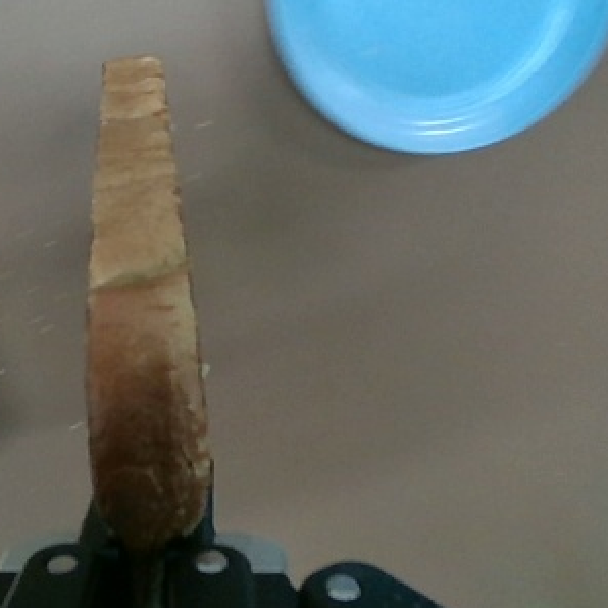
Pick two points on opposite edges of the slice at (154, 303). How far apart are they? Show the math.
Actual span ~ 1.6 cm
Edge pixels: (89, 310), (190, 300)
Span in the image = sqrt((190 - 89)**2 + (310 - 300)**2) = 101 px
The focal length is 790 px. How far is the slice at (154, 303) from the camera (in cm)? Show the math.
Distance = focal length * actual span / span in the image = 790 * 1.6 / 101 = 12.5 cm
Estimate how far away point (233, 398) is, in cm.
53.4
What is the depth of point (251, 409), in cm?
53.7
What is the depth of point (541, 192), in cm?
50.1
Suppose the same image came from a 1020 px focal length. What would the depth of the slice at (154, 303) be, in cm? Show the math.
Distance = focal length * actual span / span in the image = 1020 * 1.6 / 101 = 16.2 cm
